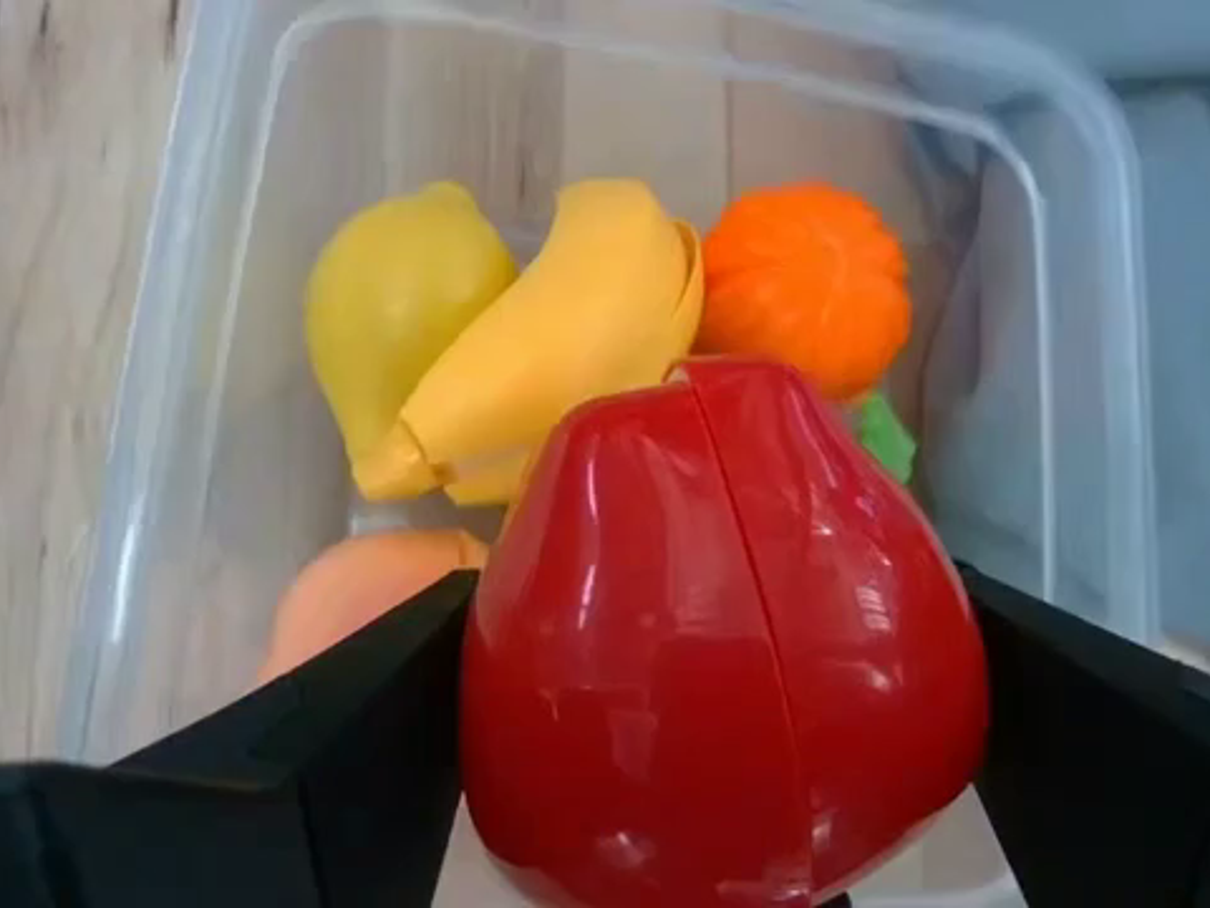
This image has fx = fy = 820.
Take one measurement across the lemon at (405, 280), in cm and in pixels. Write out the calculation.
Real span ≈ 5.2 cm
Edge pixels: (325, 399), (468, 190)
Span in the image = √((468 − 325)² + (399 − 190)²) = 253 px
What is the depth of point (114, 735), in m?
0.166
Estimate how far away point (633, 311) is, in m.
0.141
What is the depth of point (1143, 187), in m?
0.214
